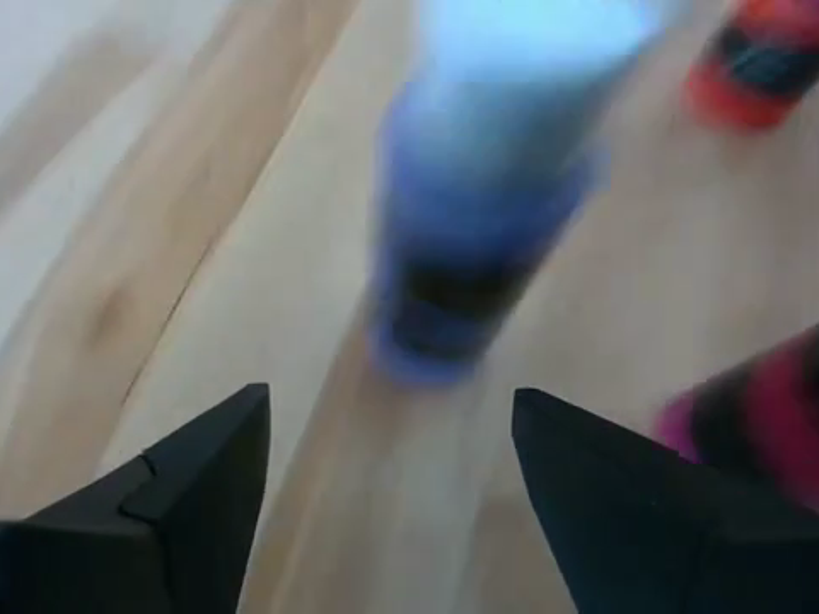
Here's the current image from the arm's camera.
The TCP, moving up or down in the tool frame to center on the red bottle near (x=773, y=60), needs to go 70 mm up.
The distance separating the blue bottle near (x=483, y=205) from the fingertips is 45 mm.
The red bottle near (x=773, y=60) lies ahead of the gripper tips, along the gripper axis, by 76 mm.
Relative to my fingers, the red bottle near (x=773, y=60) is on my right.
